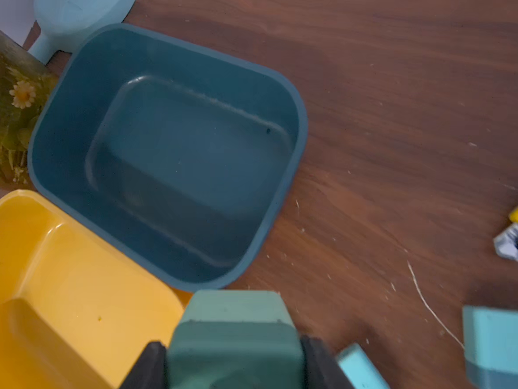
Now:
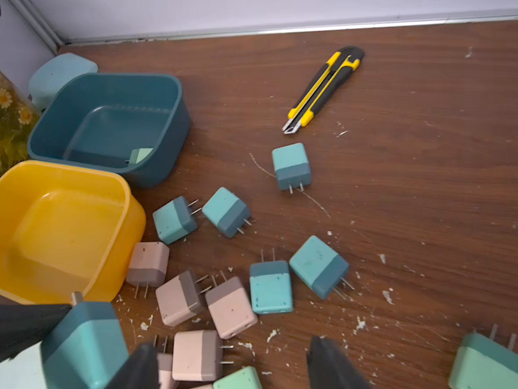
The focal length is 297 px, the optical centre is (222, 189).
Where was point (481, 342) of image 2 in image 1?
out of view
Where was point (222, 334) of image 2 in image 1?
out of view
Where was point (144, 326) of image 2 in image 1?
out of view
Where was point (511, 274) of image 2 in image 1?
out of view
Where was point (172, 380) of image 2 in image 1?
out of view
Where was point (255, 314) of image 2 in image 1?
out of view
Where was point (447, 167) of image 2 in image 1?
out of view
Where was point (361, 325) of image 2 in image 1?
out of view
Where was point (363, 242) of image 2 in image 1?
out of view
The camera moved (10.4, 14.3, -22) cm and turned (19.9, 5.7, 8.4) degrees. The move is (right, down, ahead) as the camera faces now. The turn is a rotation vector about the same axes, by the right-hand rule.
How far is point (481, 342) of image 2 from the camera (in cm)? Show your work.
Same point in image 1: out of view, so can't triangulate
Depth: about 24.5 cm
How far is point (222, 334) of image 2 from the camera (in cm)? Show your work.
Same point in image 1: out of view, so can't triangulate
Depth: about 30.4 cm
